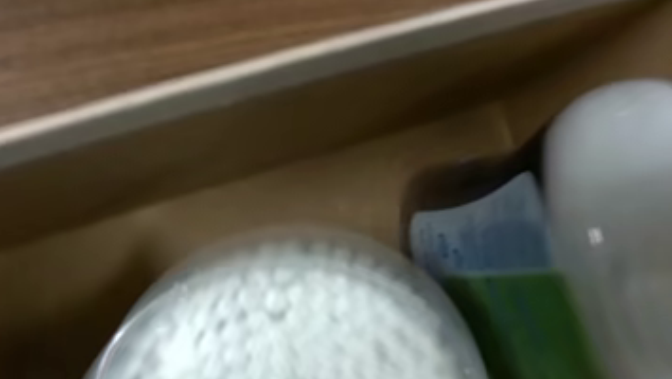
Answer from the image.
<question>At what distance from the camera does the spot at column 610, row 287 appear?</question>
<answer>Depth: 110 mm.</answer>
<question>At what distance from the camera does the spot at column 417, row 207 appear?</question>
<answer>Depth: 194 mm.</answer>
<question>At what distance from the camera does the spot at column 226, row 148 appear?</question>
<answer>Depth: 149 mm.</answer>
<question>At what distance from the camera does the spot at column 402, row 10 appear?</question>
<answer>Depth: 229 mm.</answer>
